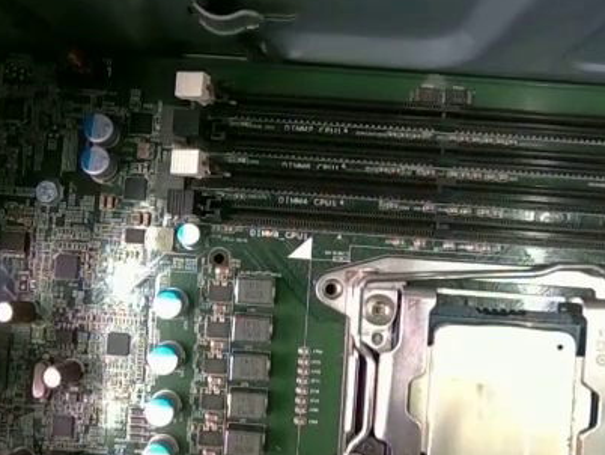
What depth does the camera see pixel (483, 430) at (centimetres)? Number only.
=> 15.8
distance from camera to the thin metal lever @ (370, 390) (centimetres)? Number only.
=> 16.0
